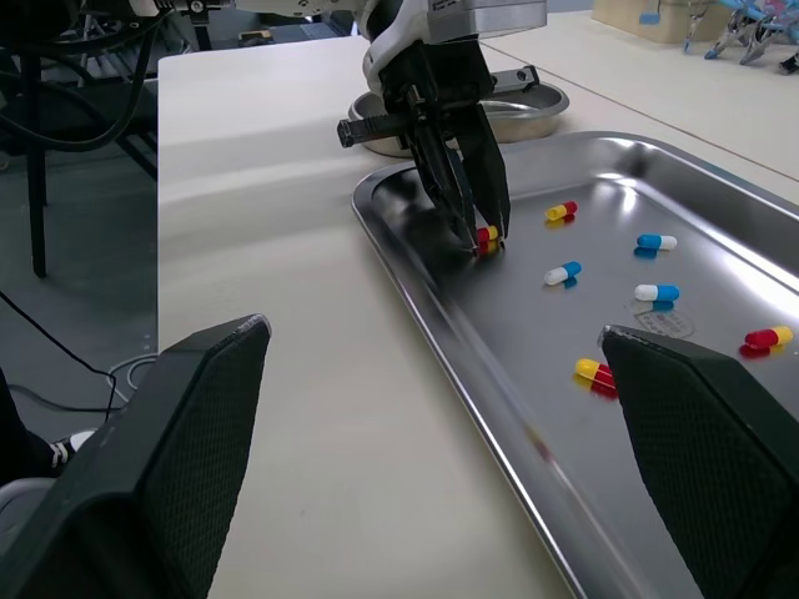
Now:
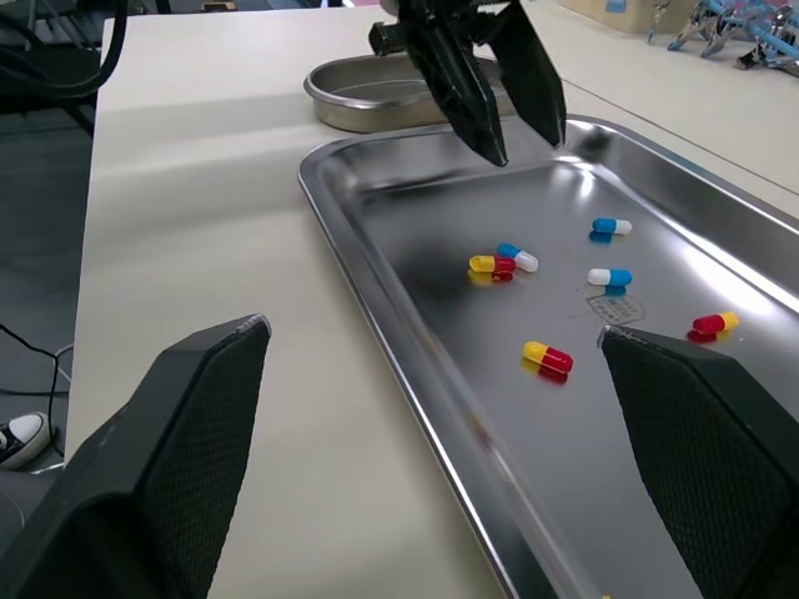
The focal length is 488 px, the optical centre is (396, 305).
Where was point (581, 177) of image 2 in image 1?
[623, 193]
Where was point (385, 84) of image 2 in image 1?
hidden
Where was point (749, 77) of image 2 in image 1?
[792, 83]
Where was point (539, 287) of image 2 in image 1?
[586, 304]
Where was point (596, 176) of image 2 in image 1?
[638, 192]
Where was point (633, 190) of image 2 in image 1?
[678, 205]
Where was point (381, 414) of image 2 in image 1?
[443, 429]
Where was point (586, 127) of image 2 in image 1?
[626, 144]
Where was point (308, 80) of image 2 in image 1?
[353, 109]
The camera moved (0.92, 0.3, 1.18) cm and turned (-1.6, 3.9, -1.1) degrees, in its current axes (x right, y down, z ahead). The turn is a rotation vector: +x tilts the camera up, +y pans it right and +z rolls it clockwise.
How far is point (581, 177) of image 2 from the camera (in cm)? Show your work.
Same point in image 1: (623, 193)
Lens distortion: small
With the camera's turn undone = (623, 193) rotated by (1.6, -3.9, 1.1) degrees = (587, 186)
Disparity in y = 186 - 177 = 9 px, too small to triangulate
Depth ≈ 30.4 cm
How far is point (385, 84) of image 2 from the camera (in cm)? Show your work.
Same point in image 1: hidden, so can't triangulate
Depth ≈ 41.3 cm
